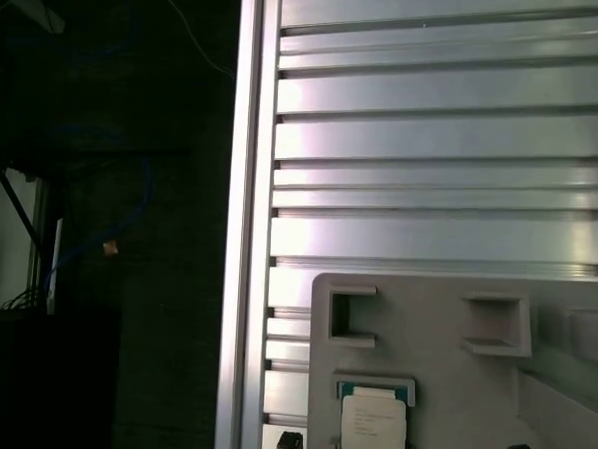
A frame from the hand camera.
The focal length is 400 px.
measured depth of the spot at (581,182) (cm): 29.1
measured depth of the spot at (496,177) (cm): 29.8
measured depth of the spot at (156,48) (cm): 125.5
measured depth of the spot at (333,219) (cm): 30.9
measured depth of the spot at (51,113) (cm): 127.5
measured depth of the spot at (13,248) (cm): 114.2
